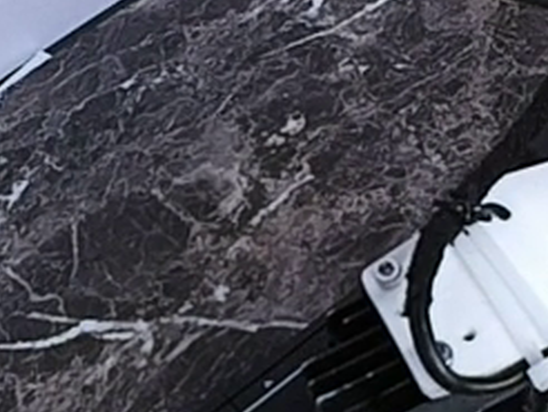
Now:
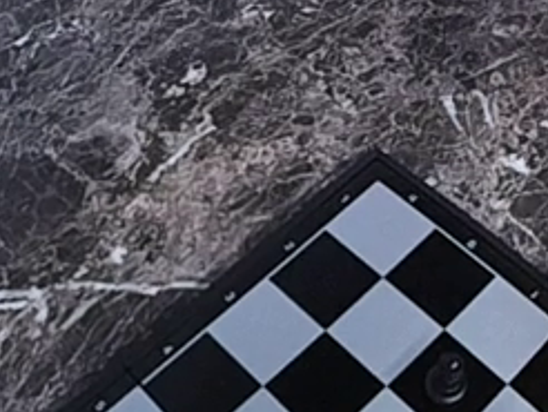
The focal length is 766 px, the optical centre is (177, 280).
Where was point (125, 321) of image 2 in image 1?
[226, 356]
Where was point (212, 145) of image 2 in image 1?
[310, 193]
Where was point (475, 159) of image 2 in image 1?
out of view
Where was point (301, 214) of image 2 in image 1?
hidden
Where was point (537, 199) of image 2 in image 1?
out of view
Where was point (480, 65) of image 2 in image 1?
out of view
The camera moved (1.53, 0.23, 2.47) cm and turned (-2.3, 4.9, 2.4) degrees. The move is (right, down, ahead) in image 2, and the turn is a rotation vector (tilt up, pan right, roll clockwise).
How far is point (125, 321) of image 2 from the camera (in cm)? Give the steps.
In image 1: (226, 356)
Lens distortion: small
With the camera's turn undone = (226, 356) rotated by (2.3, -4.9, -2.4) degrees = (163, 324)
Parallax in x = 163 - 125 = 38 px
Pixels from centre = 163 - 177 = -14 px
Depth = (focal length * move right - pixels from centre * move ahead) / parallax = (766 * 1.53 - (-14) * 2.47) / 38 = (1171.98 - (-34.58)) / 38 = 1206.56 / 38 = 31.8 cm
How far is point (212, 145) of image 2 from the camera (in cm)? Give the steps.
In image 1: (310, 193)
Lens distortion: small
With the camera's turn undone = (310, 193) rotated by (2.3, -4.9, -2.4) degrees = (240, 159)
Parallax in x = 240 - 212 = 28 px
Pixels from centre = 240 - 177 = 63 px
Depth = (focal length * move right - pixels from centre * move ahead) / parallax = (766 * 1.53 - 63 * 2.47) / 28 = (1171.98 - 155.61) / 28 = 1016.37 / 28 = 36.3 cm
